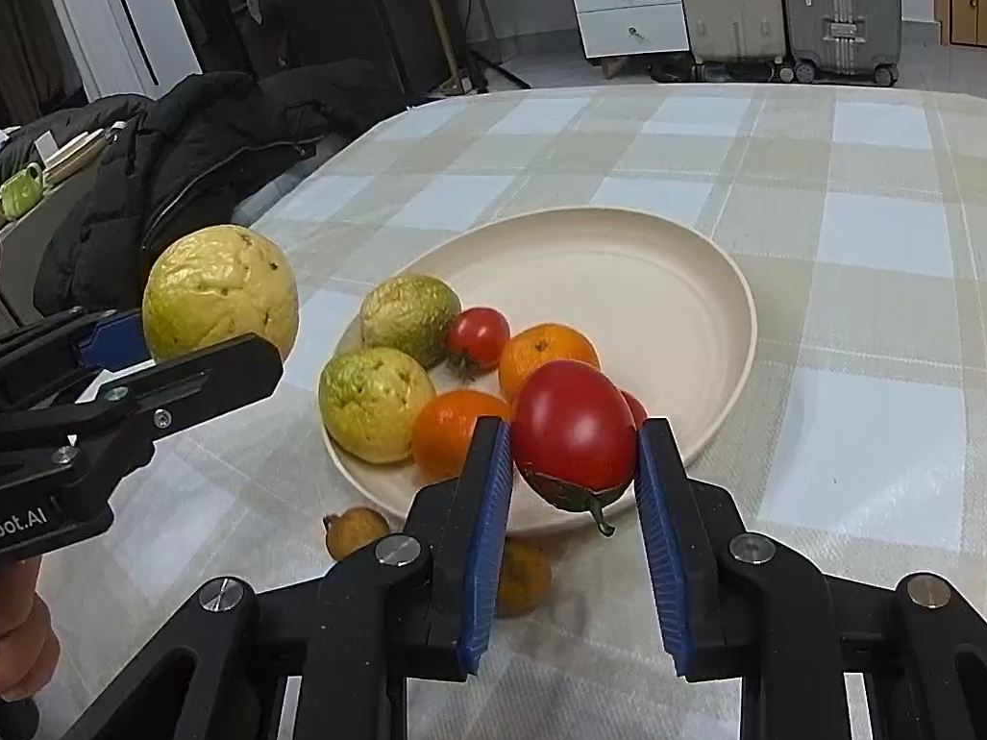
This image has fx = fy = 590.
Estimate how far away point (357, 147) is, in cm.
62.7
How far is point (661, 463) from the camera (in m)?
0.102
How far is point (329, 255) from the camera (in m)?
0.429
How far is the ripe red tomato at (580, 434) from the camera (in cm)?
12.6
